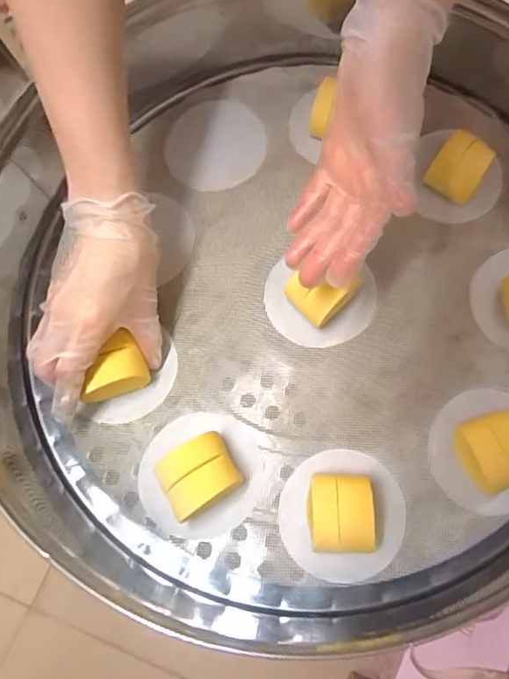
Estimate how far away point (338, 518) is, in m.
0.368
